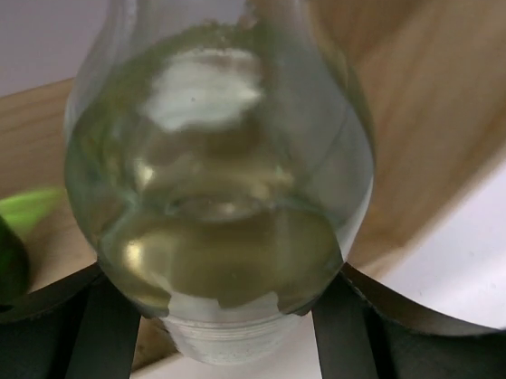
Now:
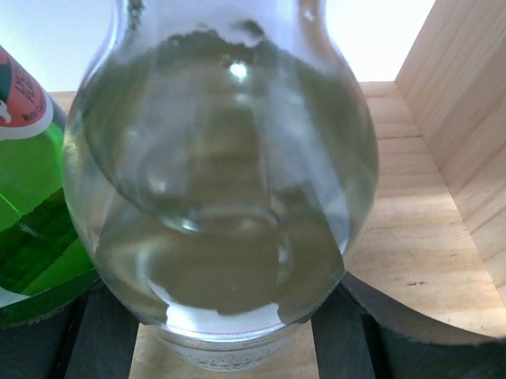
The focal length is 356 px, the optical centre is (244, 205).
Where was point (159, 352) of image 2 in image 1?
hidden
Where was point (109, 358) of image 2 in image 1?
on the gripper
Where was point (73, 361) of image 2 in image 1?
on the gripper
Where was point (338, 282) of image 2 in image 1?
on the gripper
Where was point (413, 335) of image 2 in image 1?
on the gripper
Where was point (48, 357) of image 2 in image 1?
on the gripper
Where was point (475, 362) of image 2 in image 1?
on the gripper
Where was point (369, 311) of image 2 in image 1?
on the gripper
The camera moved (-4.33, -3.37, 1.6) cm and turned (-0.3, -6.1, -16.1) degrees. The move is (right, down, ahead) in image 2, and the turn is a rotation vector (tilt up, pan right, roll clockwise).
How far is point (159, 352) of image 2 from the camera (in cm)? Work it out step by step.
Match in image 1: hidden, so can't triangulate
Depth ≈ 15.4 cm
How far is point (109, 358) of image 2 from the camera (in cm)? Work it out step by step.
Match in image 1: it moves with the camera, so can't triangulate
Depth ≈ 9.7 cm
